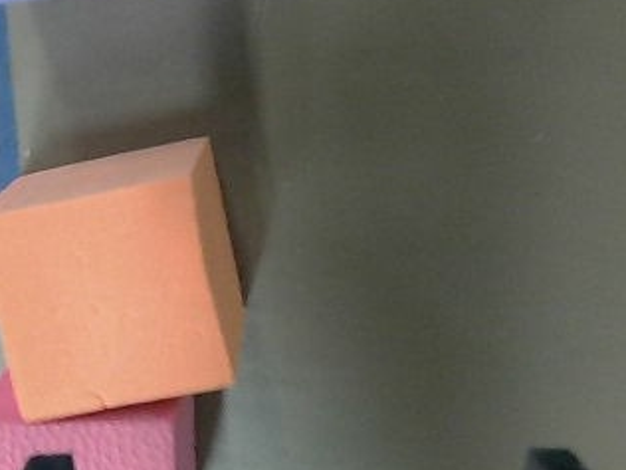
Query: Camera-to-surface at (482, 185) range in centimetres? Round it. Use a full sentence.
Result: Looking through the camera, the surface at (482, 185) is about 29 cm away.
Query: Compute the depth of the surface at (553, 26) in camera coordinates. Use centimetres. Round it. Use a full sentence.
Result: The surface at (553, 26) has a depth from the camera of 28 cm.
Query: From the viewpoint of this shot, is the surface at (581, 72) under 40 cm away? Yes or no?
Result: Yes.
Query: Estimate how far the surface at (32, 137) lies from the surface at (272, 441) in the physical scene. Use centimetres. Round it. Use a full sentence.
Result: A straight line from the surface at (272, 441) to the surface at (32, 137) would be 13 cm long.
Query: From where this photo was taken, how far away is the surface at (133, 379) in centimetres? Round it. Use a full sentence.
Result: The surface at (133, 379) sits 25 cm from the camera.
Query: Estimate how far the surface at (553, 26) lies from the surface at (482, 185) in the physical scene. Use centimetres. Round it. Use a full sentence.
Result: The distance separating the surface at (482, 185) and the surface at (553, 26) is roughly 5 cm.
